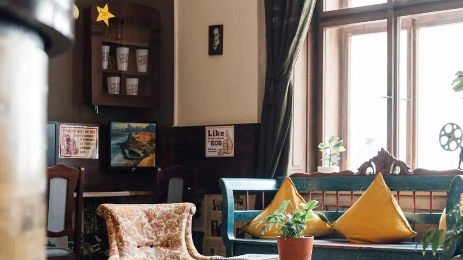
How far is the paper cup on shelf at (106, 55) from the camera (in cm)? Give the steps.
Endpoints: (105, 44), (105, 70)
Actual size: about 21.8 cm
Size in pixels = 70 - 44 = 26 px
Focal length: about 830 px
Distance = focal length * actual size / size in pixels = 830 * 21.8 / 26 = 695.9 cm
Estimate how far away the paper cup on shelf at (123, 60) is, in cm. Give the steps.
Endpoints: (122, 46), (122, 71)
Actual size: about 20.9 cm
Size in pixels = 71 - 46 = 25 px
Distance = focal length * actual size / size in pixels = 830 * 20.9 / 25 = 693.9 cm
